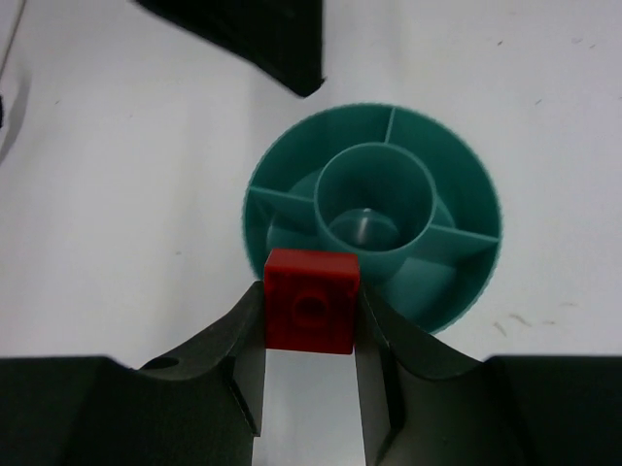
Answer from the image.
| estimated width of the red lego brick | 3.0 cm |
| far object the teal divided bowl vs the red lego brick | the teal divided bowl |
